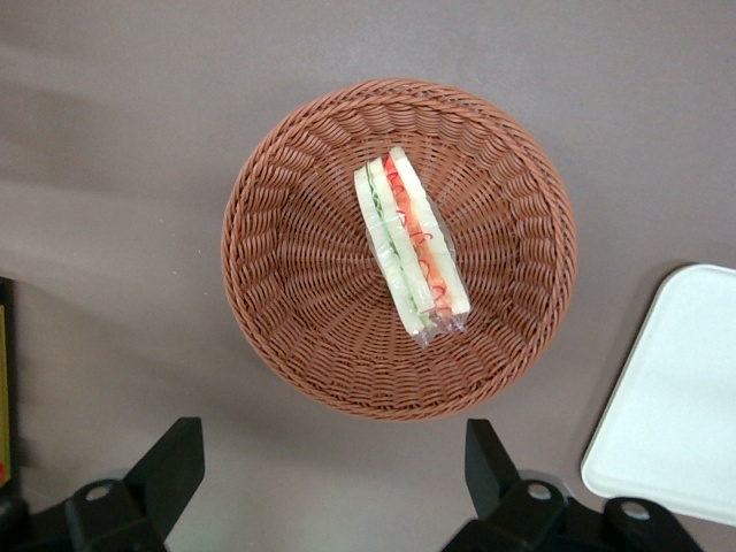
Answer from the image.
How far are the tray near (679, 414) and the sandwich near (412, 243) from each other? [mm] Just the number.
351
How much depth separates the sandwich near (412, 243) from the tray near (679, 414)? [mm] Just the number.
131
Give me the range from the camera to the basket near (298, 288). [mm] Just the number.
427
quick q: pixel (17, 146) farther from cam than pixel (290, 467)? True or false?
false
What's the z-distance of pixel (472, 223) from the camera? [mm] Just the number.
390
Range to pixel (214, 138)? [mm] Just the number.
401
